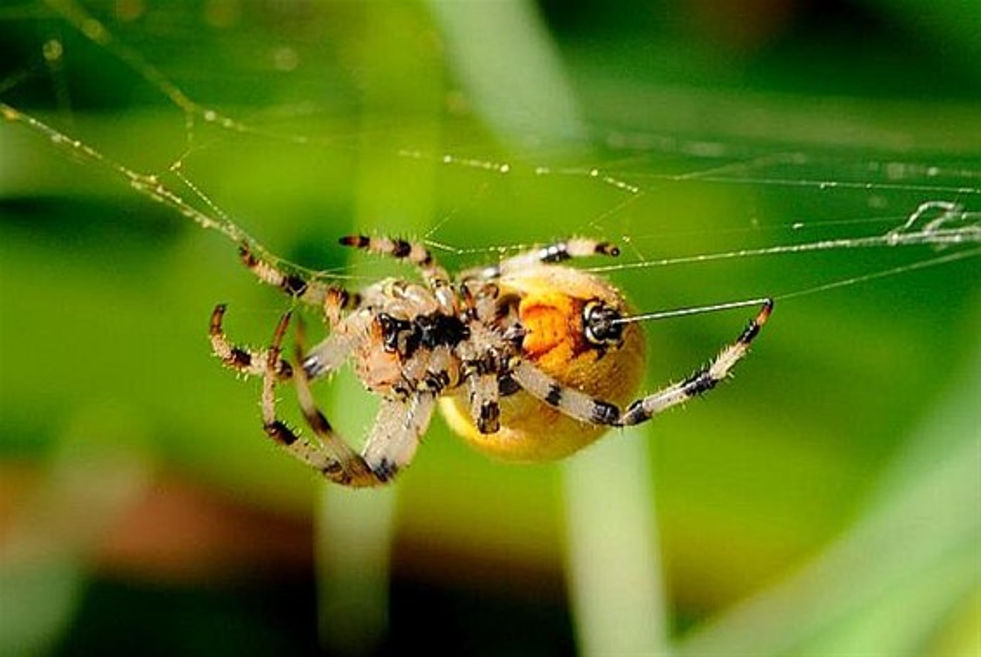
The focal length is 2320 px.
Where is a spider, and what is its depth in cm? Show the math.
Position in the image: (466, 357)
Endpoints: (226, 362), (747, 346)
Span in pixels = sqrt((747 - 226)^2 + (362 - 346)^2) = 521 px
Physical span: about 2.8 cm
Distance from the camera = focal length * physical span / span in pixels = 2320 * 2.8 / 521 = 12.5 cm
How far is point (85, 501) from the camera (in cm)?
16.4
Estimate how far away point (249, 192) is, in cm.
16.4
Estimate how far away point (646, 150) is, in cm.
16.0
